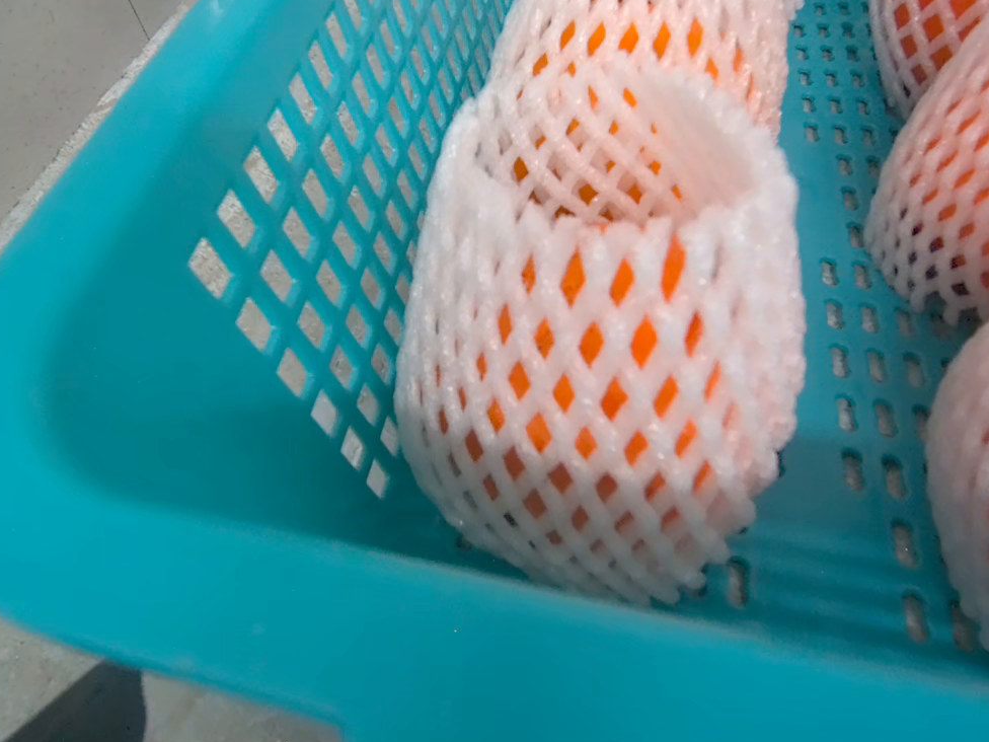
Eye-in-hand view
**Under 8.4 centimeters from my fingertips to the blue basket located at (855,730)?**
yes

